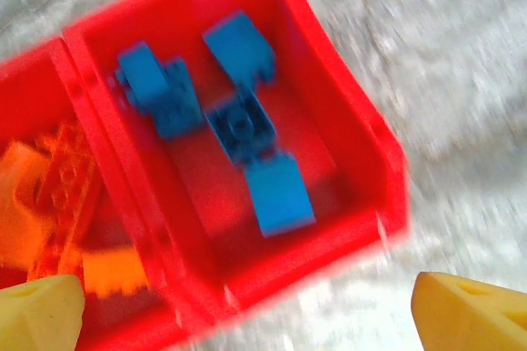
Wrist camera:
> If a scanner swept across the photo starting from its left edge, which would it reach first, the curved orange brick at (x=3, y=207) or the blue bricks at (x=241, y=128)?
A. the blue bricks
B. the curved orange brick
B.
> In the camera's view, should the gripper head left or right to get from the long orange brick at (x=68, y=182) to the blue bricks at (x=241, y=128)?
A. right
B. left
A.
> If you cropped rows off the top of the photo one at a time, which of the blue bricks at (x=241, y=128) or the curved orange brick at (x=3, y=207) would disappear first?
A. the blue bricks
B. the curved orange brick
A.
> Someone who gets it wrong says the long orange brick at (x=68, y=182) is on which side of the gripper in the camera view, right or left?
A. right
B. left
A.
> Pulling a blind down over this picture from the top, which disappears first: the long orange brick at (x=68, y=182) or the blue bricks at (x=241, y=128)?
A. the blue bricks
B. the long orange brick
A.
